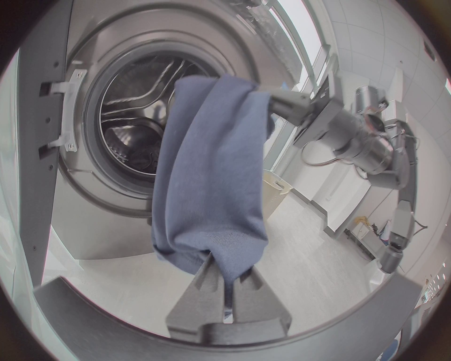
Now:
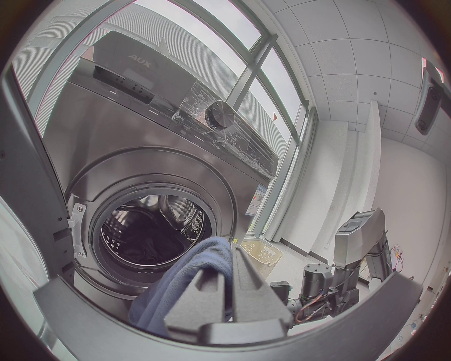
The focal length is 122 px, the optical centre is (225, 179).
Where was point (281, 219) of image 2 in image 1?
[288, 163]
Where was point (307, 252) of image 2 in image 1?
[309, 200]
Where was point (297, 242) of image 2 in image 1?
[300, 189]
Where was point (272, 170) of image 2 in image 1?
[298, 72]
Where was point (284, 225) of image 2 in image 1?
[289, 172]
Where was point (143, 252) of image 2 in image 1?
[149, 159]
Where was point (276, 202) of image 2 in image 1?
[285, 145]
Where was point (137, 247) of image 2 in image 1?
[142, 155]
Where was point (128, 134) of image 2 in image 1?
out of view
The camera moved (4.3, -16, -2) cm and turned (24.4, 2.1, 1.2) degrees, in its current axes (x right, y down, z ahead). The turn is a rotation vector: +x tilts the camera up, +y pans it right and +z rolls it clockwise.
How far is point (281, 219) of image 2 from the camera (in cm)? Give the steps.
Match in image 1: (288, 163)
Lens distortion: too large to triangulate
Depth ≈ 198.9 cm
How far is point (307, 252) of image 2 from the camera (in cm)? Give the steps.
Match in image 1: (309, 200)
Lens distortion: too large to triangulate
Depth ≈ 173.8 cm
